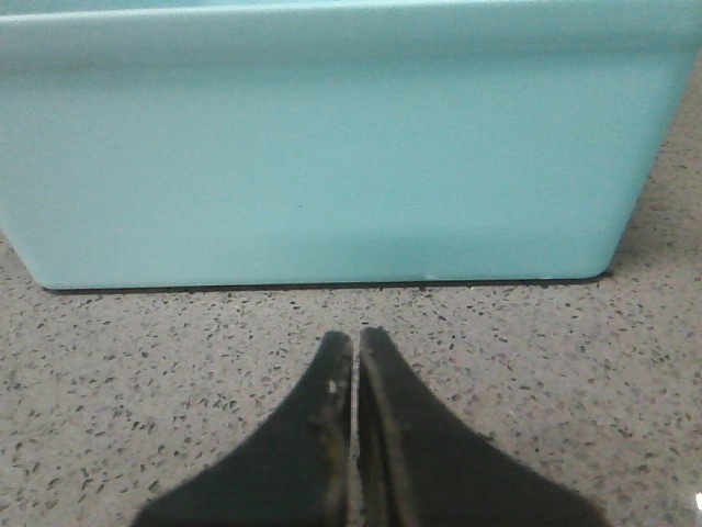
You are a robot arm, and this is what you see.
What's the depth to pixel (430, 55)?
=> 6.0 in
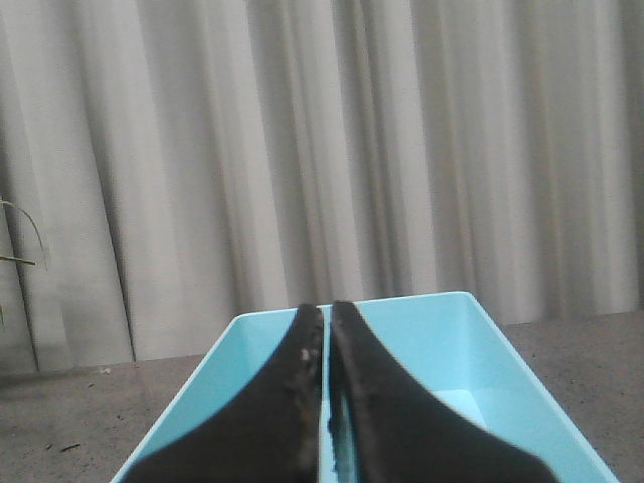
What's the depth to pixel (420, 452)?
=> 2.2 in
